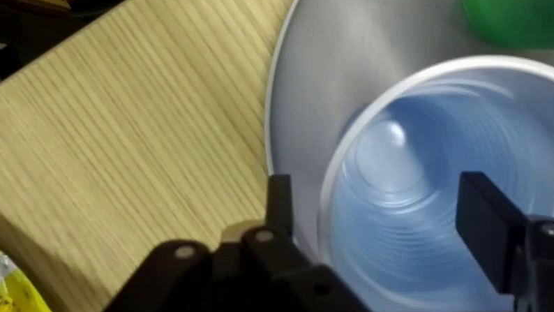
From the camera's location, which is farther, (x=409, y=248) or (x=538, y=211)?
(x=409, y=248)

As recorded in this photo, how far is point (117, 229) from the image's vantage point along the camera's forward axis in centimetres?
26.5

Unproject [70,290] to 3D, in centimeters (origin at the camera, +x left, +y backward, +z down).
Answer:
(10.8, -26.8, 7.0)

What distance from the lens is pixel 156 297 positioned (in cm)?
10.1

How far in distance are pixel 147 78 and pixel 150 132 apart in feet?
0.09

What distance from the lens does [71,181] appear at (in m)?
0.26

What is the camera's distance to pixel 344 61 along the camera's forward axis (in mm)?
261

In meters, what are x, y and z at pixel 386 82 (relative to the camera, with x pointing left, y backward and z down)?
(-0.057, -0.264, -0.038)

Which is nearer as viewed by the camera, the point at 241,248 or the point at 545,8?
the point at 241,248

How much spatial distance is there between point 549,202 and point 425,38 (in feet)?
0.36

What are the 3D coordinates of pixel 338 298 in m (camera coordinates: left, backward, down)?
(-0.011, -0.094, 0.026)

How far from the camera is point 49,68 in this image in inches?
10.04

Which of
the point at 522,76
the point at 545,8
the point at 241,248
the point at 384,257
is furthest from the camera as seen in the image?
the point at 384,257

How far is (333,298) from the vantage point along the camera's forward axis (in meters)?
0.09

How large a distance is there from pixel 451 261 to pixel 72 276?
189 mm

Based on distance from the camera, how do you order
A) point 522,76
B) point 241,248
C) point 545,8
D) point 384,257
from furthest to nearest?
point 384,257
point 545,8
point 522,76
point 241,248

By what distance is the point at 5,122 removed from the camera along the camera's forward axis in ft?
0.84

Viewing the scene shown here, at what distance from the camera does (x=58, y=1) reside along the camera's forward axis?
0.40 metres

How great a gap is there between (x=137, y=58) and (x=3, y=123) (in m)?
0.07

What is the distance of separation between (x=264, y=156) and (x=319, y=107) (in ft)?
0.12

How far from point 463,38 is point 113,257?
21.4 centimetres

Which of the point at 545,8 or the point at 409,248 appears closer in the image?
the point at 545,8

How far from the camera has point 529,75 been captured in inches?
6.16
